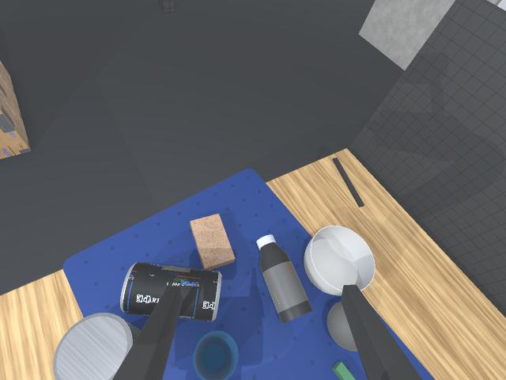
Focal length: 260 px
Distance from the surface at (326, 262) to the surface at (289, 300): 12.2 cm
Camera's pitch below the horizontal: 55 degrees
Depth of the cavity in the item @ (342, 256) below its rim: 4.4 cm
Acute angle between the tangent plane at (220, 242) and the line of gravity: 90 degrees
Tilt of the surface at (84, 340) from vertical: 90 degrees
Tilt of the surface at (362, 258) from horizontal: 83 degrees
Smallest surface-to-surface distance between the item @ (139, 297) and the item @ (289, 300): 6.4 cm
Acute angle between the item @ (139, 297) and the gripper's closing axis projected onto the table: 4 degrees
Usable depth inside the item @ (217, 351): 5.0 cm
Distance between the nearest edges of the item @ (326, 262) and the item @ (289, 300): 2.4 cm
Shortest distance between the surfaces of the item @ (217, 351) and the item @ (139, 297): 1.5 cm
